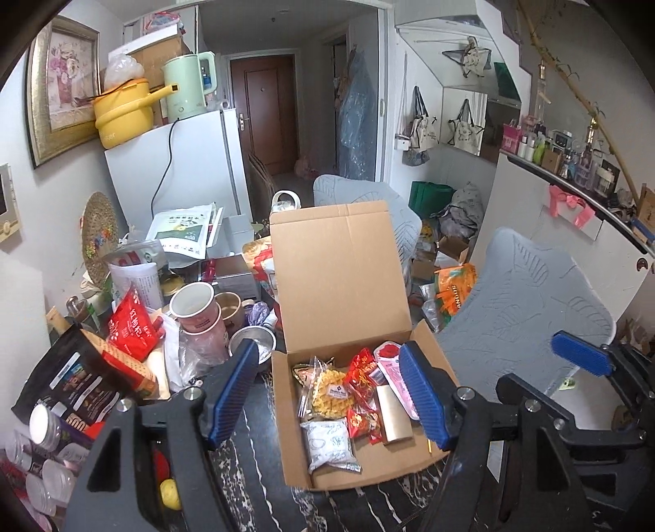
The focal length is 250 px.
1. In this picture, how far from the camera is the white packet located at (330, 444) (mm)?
approx. 319 mm
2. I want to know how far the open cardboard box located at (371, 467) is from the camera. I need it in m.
approx. 0.319 m
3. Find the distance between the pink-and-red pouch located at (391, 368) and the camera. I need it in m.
approx. 0.400 m
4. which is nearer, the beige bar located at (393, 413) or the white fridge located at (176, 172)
the beige bar
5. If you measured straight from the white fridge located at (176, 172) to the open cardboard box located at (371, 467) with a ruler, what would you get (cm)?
approx. 97.3 cm
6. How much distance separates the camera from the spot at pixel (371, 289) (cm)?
approx. 43.5 cm
